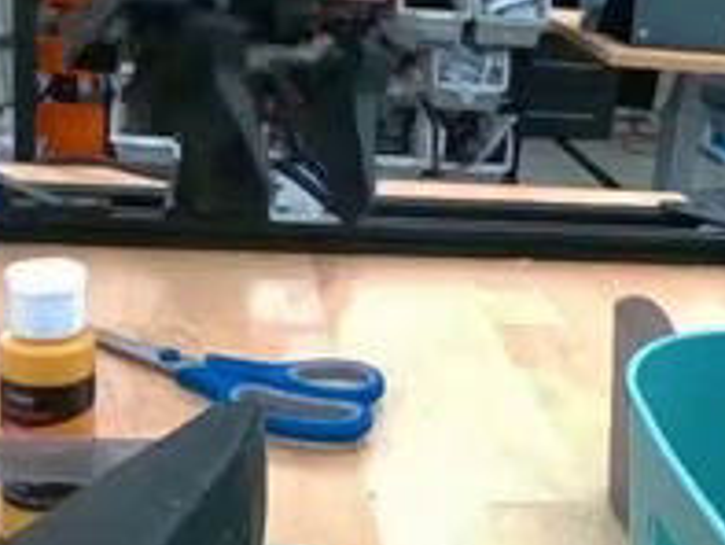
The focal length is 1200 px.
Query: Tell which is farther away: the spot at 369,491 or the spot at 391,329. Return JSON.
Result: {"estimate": "spot at 391,329"}
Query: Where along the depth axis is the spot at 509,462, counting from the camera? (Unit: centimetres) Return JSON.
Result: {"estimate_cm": 51.8}
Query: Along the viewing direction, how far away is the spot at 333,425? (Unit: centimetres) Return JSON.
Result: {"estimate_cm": 52.6}
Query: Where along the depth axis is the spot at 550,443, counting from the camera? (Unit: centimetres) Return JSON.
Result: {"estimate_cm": 53.6}
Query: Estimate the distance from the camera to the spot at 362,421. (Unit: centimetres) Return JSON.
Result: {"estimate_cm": 52.9}
